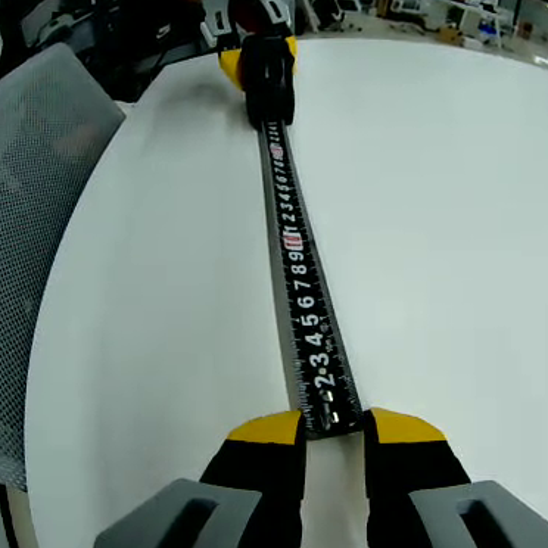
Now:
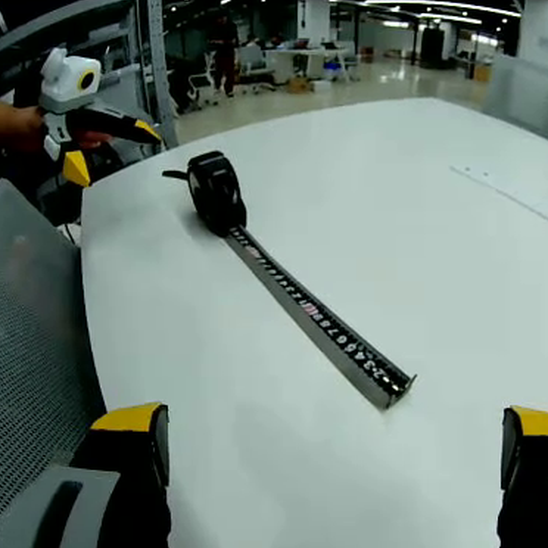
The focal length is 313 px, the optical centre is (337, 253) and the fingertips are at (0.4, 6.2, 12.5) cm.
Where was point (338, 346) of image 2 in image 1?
[288, 293]
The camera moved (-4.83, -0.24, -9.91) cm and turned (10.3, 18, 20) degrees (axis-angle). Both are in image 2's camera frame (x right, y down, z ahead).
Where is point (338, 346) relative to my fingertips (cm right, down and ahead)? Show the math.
Same point in image 1: (288, 293)
Lens distortion: small
Corrected for the turn = (288, 293) rotated by (-10.3, -18, -20) degrees = (206, 394)
Disparity in x = 206 - 338 = -132 px
Pixels from centre = 206 - 337 = -131 px
Depth = (focal length × move right - pixels from centre × move ahead) / disparity = (313 × (-4.83) - (-131) × (-9.91)) / (-132) = (-1511.79 - 1298.21) / (-132) = -2810 / (-132) = 21.3 cm
Right of the camera ≈ 0.1 cm
Down from the camera ≈ 6.6 cm
Offset = (right, down, depth) - fingertips = (0.1, 6.6, 21.3) - (0.4, 6.2, 12.5) = (-0.3, 0.4, 8.8) cm
Would closing now pinch that exact spot? no
